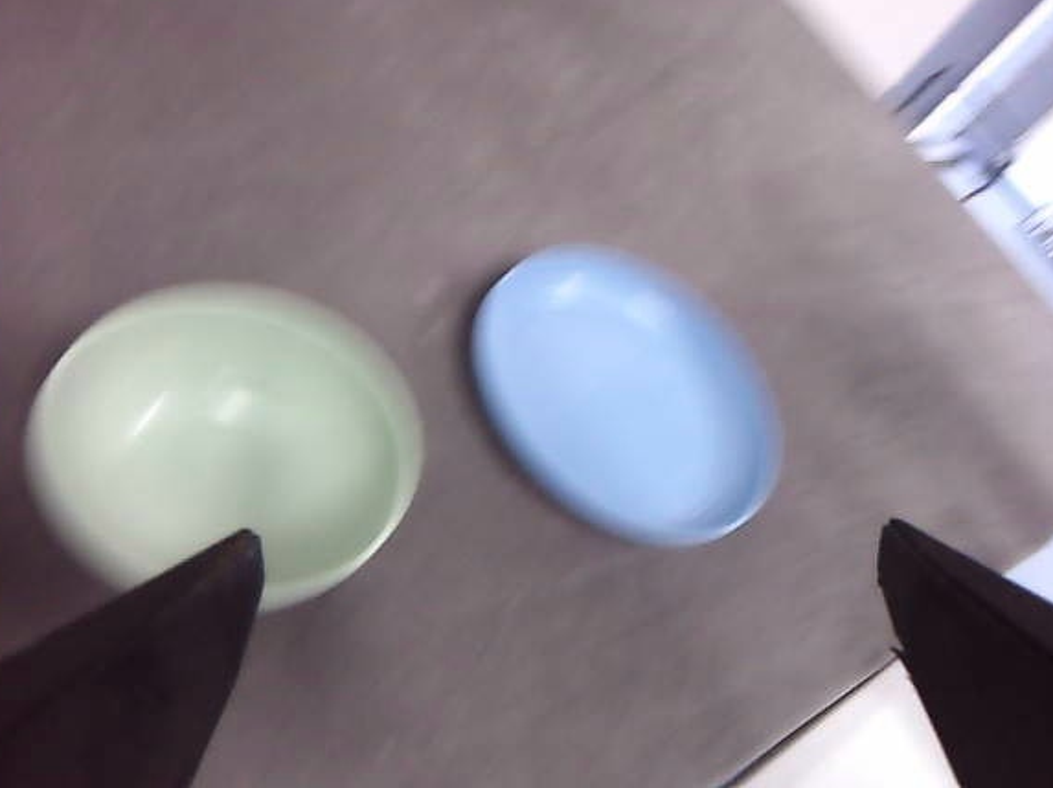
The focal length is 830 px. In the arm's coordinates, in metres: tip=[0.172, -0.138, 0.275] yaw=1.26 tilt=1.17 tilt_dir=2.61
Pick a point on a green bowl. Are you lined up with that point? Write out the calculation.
Green bowl: at (215, 410)
Where the gripper would land if it went straight down: below the image
Gap right in the image ≈ -0.061 m
Gap up in the image ≈ 0.176 m
Image right, in the arm's axes = (cos(yaw), sin(yaw)) = (cos(1.26), sin(1.26)) = (0.306, 0.952)
Image up, in the arm's axes = (-sin(yaw), cos(yaw)) = (-0.952, 0.306)
Move = gap right * image right + gap up * image up = -0.061 * (0.306, 0.952) + 0.176 * (-0.952, 0.306) = (-0.186, -0.004) m
Goal = tip + move = (0.172, -0.138) + (-0.186, -0.004) = (-0.014, -0.142) m
Length of the move = sqrt((-0.186)^2 + (-0.004)^2) = 0.186 m
Lined up (within 0.02 m)? 0.186 >= 0.02, so no
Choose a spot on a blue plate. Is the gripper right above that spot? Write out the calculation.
Blue plate: at (623, 392)
Where the gripper would land if it went straight down: below the image
Gap right in the image ≈ 0.156 m
Gap up in the image ≈ 0.271 m
Image right, in the arm's axes = (cos(yaw), sin(yaw)) = (cos(1.26), sin(1.26)) = (0.306, 0.952)
Image up, in the arm's axes = (-sin(yaw), cos(yaw)) = (-0.952, 0.306)
Move = gap right * image right + gap up * image up = 0.156 * (0.306, 0.952) + 0.271 * (-0.952, 0.306) = (-0.210, 0.231) m
Goal = tip + move = (0.172, -0.138) + (-0.210, 0.231) = (-0.038, 0.093) m
Length of the move = sqrt((-0.210)^2 + 0.231^2) = 0.312 m
Lined up (within 0.02 m)? 0.312 >= 0.02, so no
